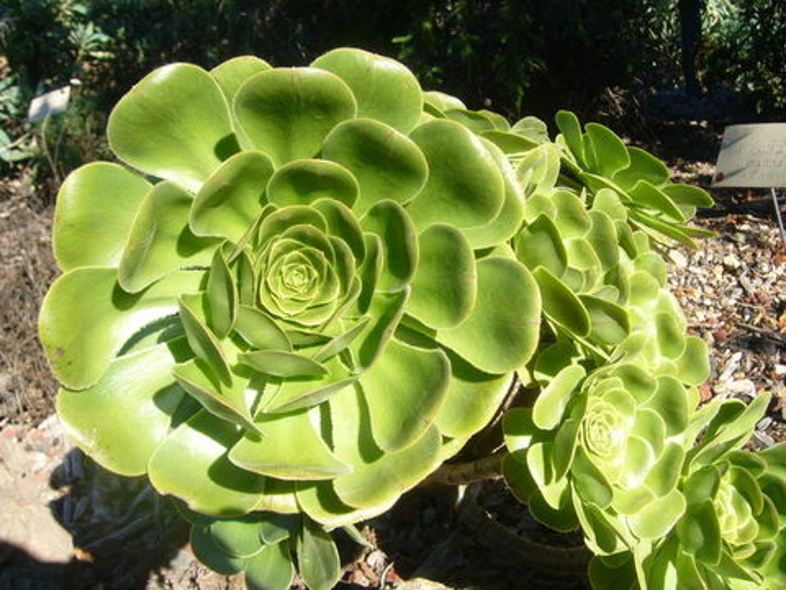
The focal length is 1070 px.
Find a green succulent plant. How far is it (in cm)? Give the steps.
Location: (603, 453)
Edge pixels: (519, 497), (696, 400)
Size in the image = √((696 − 519)² + (497 − 400)²) = 202 px
Real size ≈ 13.3 cm
Distance from the camera = focal length × real size ÷ size in the image = 1070 × 13.3 ÷ 202 = 70.5 cm
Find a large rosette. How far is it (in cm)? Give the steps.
Location: (285, 290)
Edge pixels: (49, 359), (521, 197)
Size in the image = √((521 − 49)² + (359 − 197)²) = 499 px
Real size ≈ 30.0 cm
Distance from the camera = focal length × real size ÷ size in the image = 1070 × 30.0 ÷ 499 = 64.3 cm
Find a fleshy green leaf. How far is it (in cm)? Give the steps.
Location: (100, 318)
Edge pixels: (45, 349), (200, 272)
Size in the image = √((200 − 45)² + (349 − 272)²) = 173 px
Real size ≈ 10.3 cm
Distance from the camera = focal length × real size ÷ size in the image = 1070 × 10.3 ÷ 173 = 63.7 cm
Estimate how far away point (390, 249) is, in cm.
64.4
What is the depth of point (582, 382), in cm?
70.5
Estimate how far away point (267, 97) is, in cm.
63.3
